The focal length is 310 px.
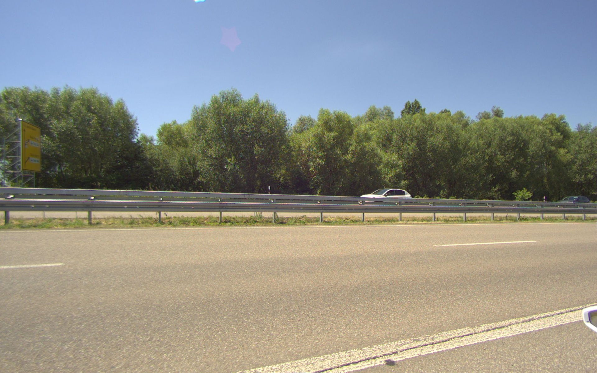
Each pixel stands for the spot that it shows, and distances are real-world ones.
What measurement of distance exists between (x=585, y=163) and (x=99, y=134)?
65.2m

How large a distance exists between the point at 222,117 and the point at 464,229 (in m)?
23.1

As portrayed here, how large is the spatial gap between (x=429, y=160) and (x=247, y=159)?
22.3 metres

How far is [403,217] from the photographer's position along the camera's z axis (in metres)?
13.8

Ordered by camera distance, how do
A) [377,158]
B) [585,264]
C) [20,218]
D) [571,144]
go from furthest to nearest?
1. [571,144]
2. [377,158]
3. [20,218]
4. [585,264]

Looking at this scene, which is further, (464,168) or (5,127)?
(464,168)

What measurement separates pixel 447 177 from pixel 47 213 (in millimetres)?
44054

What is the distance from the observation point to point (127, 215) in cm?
1064

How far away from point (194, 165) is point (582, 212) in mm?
31334

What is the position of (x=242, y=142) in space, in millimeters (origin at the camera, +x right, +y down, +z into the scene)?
(-5473, -4138, 28543)

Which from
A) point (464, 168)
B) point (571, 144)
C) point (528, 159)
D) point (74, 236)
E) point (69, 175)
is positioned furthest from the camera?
point (571, 144)

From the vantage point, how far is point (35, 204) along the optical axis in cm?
874

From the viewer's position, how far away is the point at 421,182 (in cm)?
4330

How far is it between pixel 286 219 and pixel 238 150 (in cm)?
1908

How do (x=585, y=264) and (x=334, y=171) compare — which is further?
(x=334, y=171)

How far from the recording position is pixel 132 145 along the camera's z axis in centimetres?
2875

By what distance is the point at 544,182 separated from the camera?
5382 centimetres

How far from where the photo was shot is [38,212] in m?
10.7

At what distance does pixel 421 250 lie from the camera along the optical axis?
6915mm

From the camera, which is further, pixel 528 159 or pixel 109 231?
pixel 528 159

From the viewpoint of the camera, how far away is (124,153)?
89.3 ft

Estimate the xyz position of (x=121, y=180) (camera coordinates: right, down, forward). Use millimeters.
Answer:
(-15932, -711, 27144)

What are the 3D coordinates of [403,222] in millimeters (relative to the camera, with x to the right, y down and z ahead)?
(4131, 1291, 12358)
